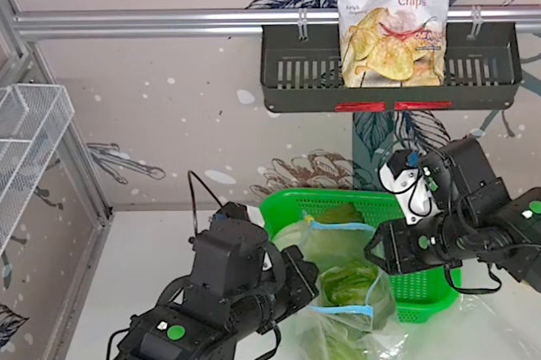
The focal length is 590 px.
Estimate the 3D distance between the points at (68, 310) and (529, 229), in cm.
93.7
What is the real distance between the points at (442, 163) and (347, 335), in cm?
29.3
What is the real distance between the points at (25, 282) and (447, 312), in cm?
72.9
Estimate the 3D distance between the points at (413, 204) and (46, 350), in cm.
77.9
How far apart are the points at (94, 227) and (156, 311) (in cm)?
81.8
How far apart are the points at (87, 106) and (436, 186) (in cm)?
77.1
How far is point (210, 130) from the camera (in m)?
1.157
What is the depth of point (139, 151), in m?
1.187
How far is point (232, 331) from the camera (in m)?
0.558
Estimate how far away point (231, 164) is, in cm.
121.7
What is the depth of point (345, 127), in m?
1.165
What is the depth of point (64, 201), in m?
1.150
